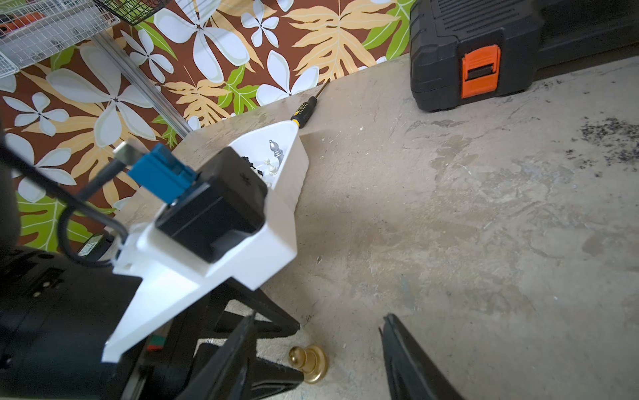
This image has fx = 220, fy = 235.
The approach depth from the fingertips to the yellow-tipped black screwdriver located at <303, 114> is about forty-two centimetres.
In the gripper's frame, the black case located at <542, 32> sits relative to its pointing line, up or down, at thirteen centimetres up.
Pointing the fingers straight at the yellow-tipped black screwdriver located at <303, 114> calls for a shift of three centimetres to the left and three centimetres up.
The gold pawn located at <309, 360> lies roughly eleven centimetres from the fingertips.
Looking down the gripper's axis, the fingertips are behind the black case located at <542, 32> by twenty-two centimetres.
